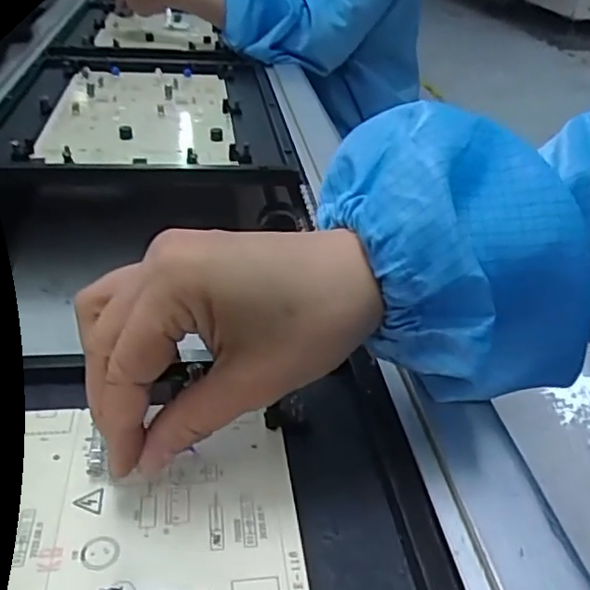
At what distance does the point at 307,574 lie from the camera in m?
0.225

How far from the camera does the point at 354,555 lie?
232 mm

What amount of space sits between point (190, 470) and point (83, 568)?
0.055m

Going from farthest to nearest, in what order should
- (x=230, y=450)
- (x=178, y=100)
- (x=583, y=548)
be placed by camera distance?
1. (x=583, y=548)
2. (x=178, y=100)
3. (x=230, y=450)

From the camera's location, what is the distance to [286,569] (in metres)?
0.225

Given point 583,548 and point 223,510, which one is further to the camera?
point 583,548

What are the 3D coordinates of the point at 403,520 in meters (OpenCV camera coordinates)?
(0.042, 0.088, 0.244)

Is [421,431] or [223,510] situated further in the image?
[421,431]

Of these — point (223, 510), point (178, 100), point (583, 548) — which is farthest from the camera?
point (583, 548)

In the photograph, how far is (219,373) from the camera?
0.225 metres

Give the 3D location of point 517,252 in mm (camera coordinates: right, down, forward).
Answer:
(87, -17, 244)

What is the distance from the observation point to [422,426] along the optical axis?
0.282 m

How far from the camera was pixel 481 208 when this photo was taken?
24.6cm

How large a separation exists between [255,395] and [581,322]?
14.9cm

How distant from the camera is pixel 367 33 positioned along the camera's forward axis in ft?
2.705

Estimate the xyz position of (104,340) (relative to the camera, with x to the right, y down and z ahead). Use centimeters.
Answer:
(-7.1, 1.7, 23.5)

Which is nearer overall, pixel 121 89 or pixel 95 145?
pixel 95 145

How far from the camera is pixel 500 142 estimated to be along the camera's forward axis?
25.4 centimetres

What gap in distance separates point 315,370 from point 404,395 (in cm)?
7.4

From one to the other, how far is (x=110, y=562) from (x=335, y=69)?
73.0 centimetres

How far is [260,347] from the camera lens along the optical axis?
0.725ft

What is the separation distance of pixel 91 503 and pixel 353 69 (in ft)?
2.454
